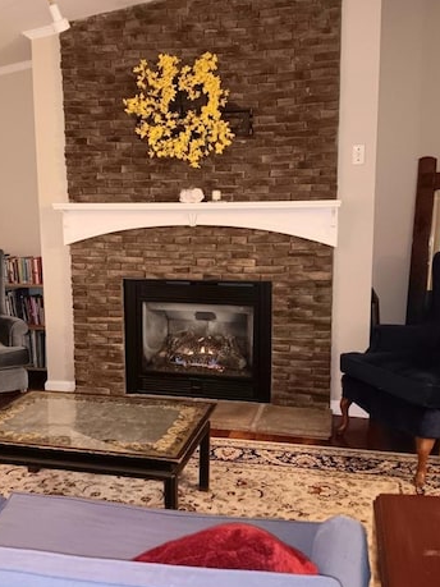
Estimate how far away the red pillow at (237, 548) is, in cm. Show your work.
Edges: (133, 557), (318, 569)
Physical size ≈ 32.6 cm
Size in the image = √((318 - 133)² + (569 - 557)²) = 185 px
Focal length ≈ 670 px
Distance = focal length · physical size / size in the image = 670 · 32.6 / 185 = 118.1 cm
